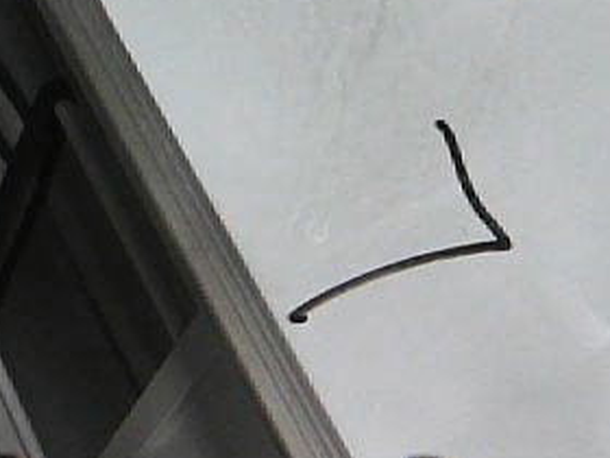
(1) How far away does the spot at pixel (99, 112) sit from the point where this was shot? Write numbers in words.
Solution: Fifteen inches
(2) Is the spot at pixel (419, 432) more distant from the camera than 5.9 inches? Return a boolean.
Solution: True
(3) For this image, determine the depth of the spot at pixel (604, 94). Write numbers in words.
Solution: Thirteen inches
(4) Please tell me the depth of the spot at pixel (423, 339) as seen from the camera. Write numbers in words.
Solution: Thirteen inches
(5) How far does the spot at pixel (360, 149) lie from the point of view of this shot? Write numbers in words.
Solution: Fourteen inches
